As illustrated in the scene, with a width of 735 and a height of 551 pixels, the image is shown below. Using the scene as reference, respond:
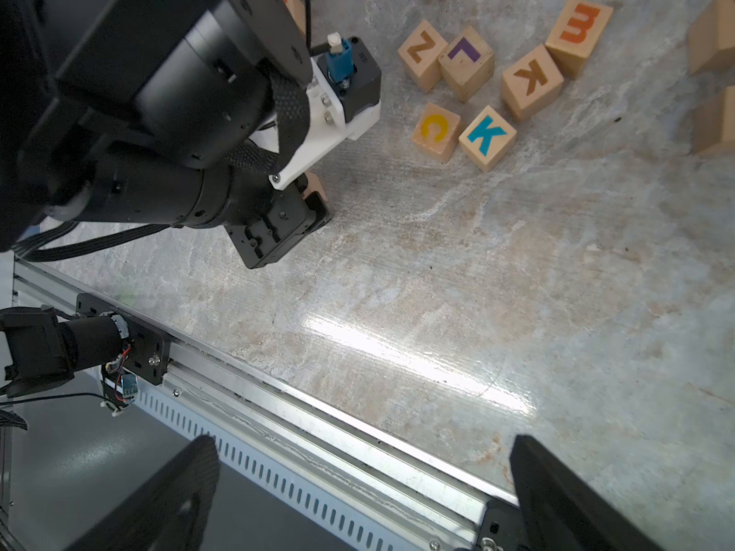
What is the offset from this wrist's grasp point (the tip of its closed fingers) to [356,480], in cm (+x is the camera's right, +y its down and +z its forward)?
(-1.3, 14.9, 22.8)

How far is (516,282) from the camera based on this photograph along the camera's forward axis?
25.5 centimetres

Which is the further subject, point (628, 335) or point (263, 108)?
point (628, 335)

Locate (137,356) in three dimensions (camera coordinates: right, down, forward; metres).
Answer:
(-0.318, 0.104, 0.429)

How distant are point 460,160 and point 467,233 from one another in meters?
0.058

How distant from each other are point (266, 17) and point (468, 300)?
0.228 metres

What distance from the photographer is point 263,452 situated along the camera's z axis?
36.8cm

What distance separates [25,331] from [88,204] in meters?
0.351

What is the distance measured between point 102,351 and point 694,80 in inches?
25.24

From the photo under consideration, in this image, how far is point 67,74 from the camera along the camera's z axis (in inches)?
3.54

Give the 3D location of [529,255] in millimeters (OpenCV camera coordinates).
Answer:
(131, -16, 250)

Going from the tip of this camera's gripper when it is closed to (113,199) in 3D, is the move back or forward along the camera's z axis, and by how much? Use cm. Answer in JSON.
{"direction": "forward", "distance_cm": 3.6}

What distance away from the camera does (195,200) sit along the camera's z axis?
0.541 ft

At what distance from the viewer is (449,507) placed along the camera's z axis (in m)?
0.286

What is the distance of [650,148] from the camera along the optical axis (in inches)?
8.54

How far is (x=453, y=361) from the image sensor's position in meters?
0.278

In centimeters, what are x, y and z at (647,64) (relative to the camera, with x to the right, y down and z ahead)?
(19.6, -13.8, 21.4)

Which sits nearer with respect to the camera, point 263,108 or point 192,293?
point 263,108

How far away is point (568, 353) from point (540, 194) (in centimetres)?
12.0

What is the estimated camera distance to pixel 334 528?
33.3 cm

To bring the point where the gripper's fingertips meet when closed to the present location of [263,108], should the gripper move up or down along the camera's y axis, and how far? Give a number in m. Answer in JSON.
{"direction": "up", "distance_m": 0.110}

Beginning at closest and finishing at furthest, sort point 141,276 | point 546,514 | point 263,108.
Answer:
1. point 546,514
2. point 263,108
3. point 141,276

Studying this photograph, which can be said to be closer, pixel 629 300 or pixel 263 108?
pixel 263 108

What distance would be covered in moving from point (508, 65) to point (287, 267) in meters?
0.267

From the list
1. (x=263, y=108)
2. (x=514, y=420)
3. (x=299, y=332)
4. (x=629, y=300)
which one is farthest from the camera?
(x=299, y=332)

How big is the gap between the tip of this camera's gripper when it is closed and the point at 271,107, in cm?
12.1

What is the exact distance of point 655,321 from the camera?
0.727ft
